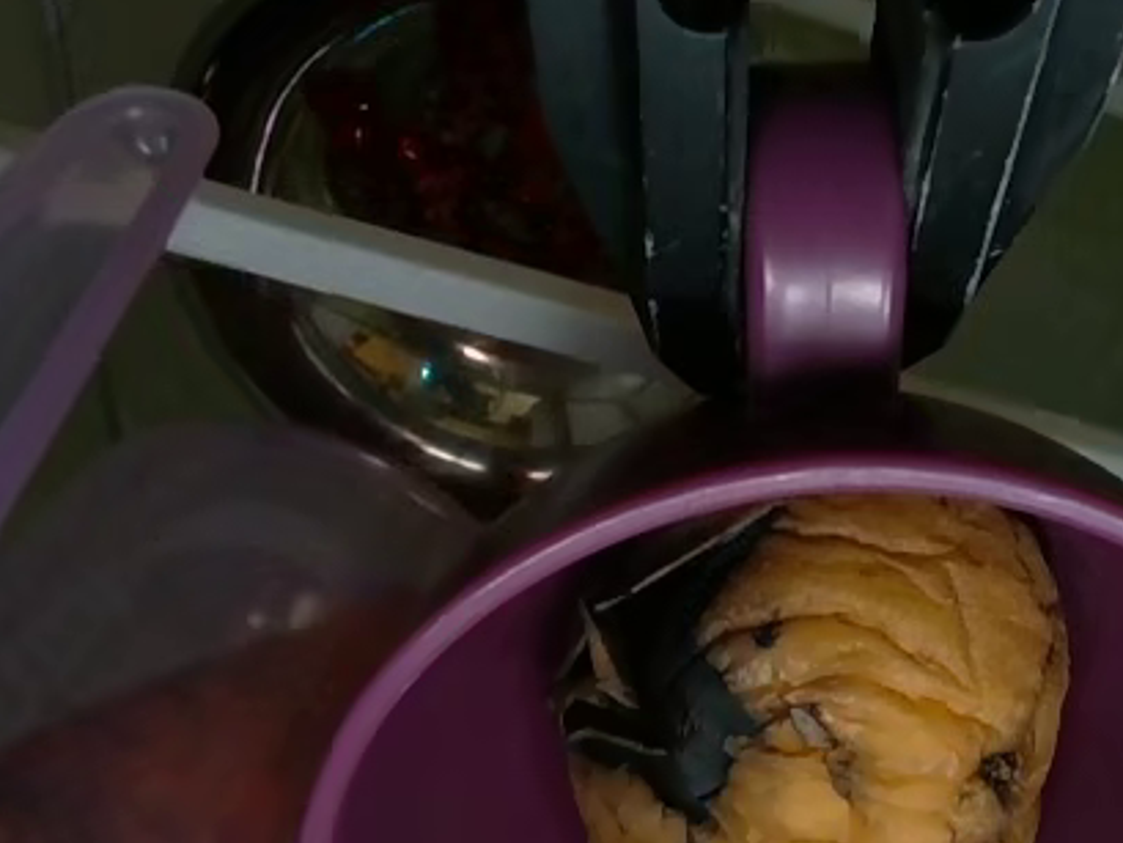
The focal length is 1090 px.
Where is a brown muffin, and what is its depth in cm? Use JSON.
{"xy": [814, 687], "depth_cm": 10.0}
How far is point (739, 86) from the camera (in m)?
0.069
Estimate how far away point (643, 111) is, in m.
0.070
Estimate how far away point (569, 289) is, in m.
0.158
